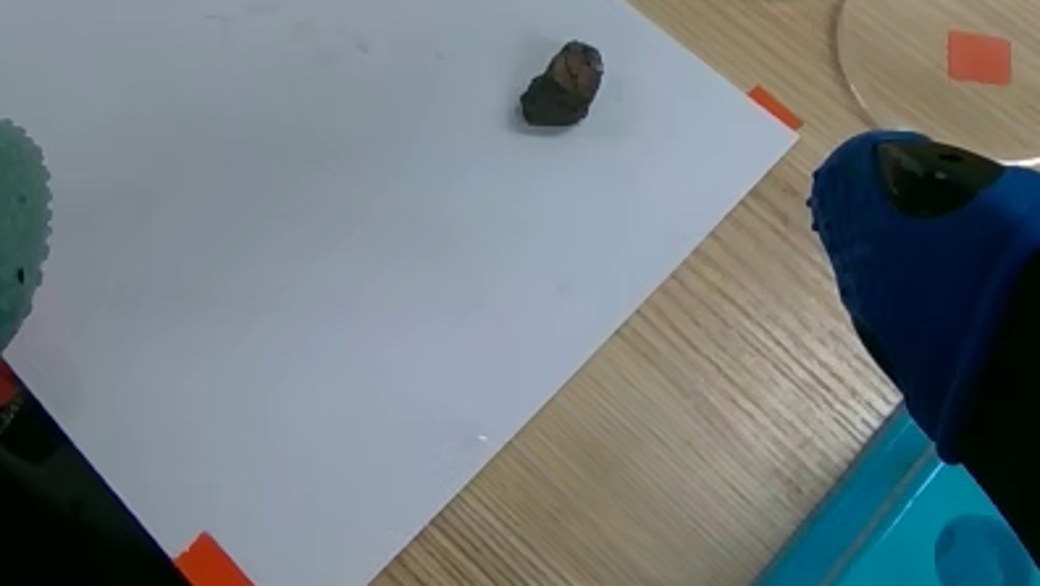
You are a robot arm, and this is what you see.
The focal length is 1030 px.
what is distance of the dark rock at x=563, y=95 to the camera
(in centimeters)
30.7 centimeters
